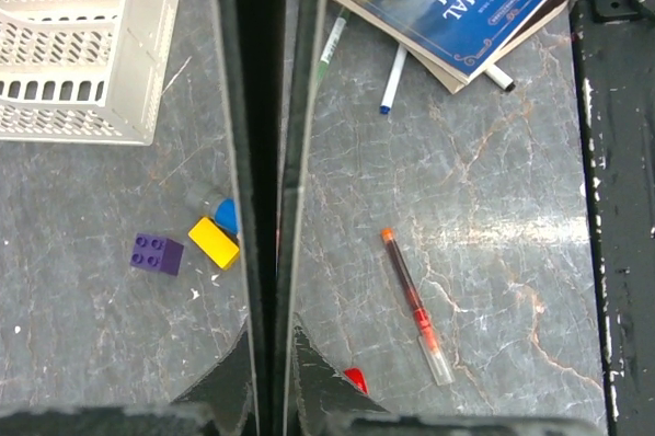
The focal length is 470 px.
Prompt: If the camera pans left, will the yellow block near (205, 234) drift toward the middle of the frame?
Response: yes

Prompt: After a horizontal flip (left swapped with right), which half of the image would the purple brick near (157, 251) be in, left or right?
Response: right

